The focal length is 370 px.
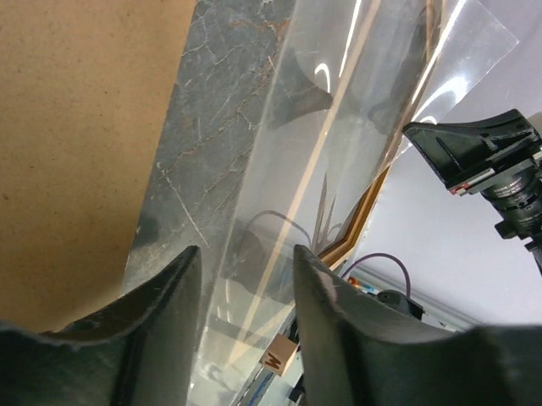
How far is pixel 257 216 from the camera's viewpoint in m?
0.225

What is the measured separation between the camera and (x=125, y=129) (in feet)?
0.315

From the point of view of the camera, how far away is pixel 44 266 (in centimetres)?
9.0

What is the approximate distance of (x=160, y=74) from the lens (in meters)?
0.099

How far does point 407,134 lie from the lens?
42.7 cm

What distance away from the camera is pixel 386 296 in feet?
1.872

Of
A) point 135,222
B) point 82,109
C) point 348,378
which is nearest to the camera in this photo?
point 348,378

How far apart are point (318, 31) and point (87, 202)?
150 millimetres

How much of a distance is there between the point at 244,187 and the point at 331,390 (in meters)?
0.131

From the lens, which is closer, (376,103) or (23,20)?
(23,20)

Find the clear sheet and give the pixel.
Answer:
(309,127)

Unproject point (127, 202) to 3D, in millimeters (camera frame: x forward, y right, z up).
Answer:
(108, -44, 0)

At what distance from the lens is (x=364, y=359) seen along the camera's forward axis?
5.0 centimetres

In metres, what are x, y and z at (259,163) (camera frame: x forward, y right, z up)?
(0.194, -0.006, 0.021)

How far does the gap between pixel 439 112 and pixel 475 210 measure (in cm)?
29.1

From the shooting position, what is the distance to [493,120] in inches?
16.62

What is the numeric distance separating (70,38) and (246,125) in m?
0.097

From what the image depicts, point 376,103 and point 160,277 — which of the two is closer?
point 160,277
